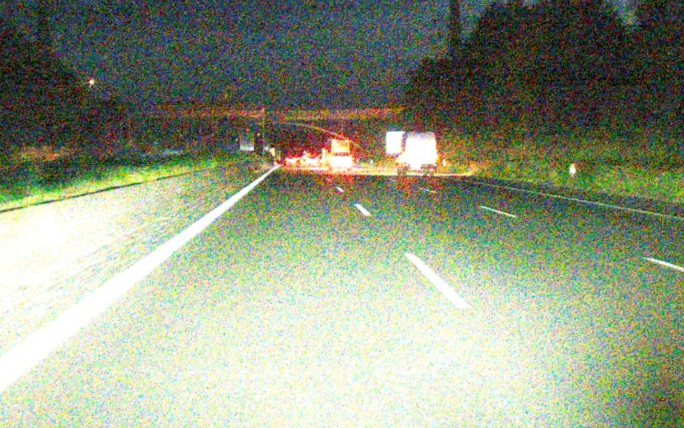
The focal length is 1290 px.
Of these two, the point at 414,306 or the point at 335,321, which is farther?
the point at 414,306

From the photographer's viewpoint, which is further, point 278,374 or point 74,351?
point 74,351

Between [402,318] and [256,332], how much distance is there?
1620mm

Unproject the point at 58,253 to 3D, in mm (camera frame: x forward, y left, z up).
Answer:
(16860, 3705, -482)

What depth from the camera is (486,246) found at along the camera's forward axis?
2166cm

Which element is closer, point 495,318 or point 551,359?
point 551,359

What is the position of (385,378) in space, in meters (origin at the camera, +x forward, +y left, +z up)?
(9.00, -0.30, -1.09)

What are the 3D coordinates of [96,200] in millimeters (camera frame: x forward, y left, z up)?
(20581, 3912, 204)

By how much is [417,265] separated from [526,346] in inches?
285

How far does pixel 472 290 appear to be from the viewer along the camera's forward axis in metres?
14.6

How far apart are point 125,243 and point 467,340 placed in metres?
11.7

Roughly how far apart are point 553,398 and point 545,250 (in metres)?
12.2

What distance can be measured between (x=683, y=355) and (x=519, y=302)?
3.55 meters

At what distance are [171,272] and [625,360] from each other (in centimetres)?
796

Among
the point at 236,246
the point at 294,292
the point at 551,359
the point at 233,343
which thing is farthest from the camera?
the point at 236,246

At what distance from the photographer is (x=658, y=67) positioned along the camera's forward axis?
5979cm

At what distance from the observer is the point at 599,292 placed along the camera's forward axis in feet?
48.0

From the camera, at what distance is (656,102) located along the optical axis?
2476 inches

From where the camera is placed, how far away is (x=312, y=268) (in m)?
17.3

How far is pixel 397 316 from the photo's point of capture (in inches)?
485

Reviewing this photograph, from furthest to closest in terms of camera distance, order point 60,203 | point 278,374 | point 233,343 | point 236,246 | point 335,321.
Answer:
1. point 236,246
2. point 60,203
3. point 335,321
4. point 233,343
5. point 278,374

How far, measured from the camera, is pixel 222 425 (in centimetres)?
748

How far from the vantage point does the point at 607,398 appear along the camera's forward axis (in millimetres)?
8273
